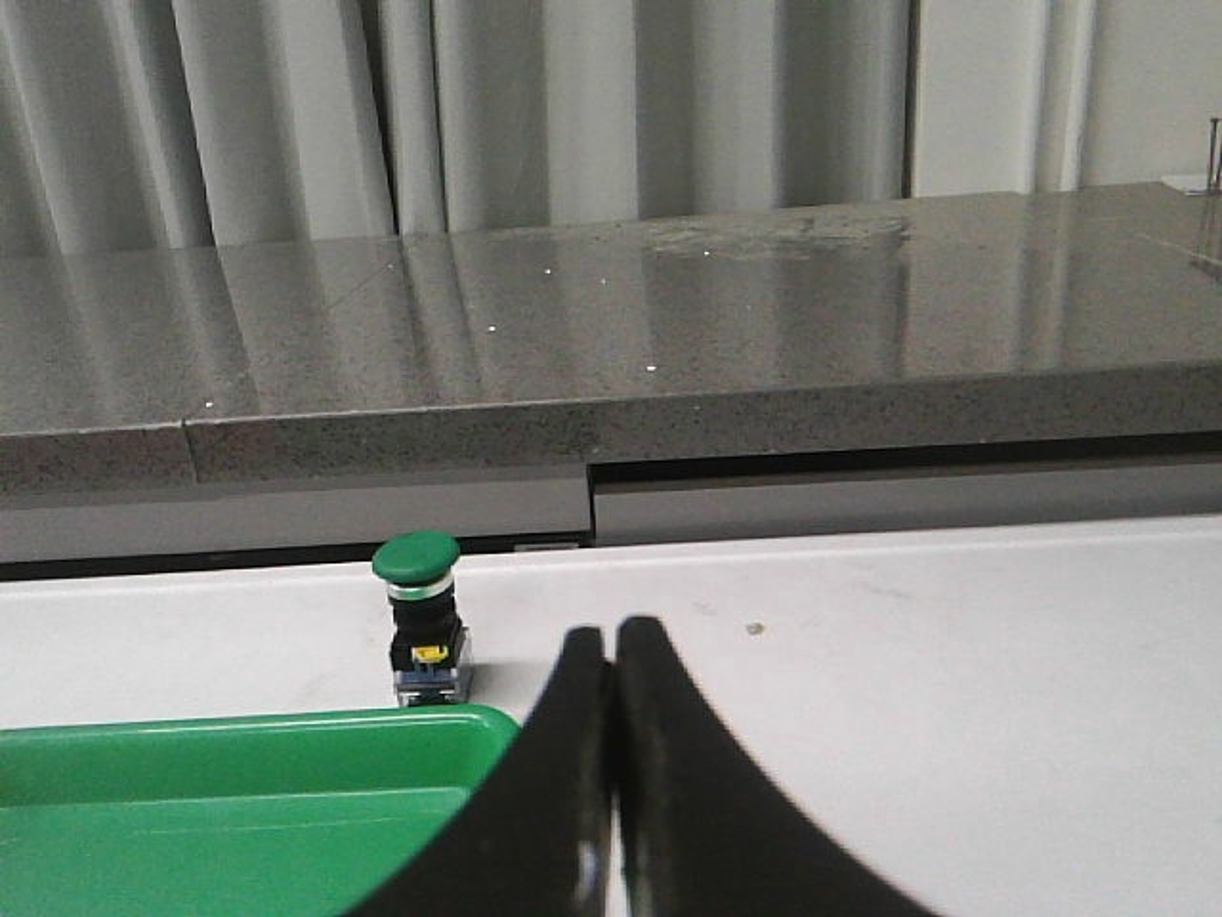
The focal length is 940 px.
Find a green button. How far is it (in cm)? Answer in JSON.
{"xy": [413, 558], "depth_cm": 41.1}
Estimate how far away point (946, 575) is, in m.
0.509
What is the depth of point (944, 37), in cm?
101.8
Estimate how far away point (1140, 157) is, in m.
1.044
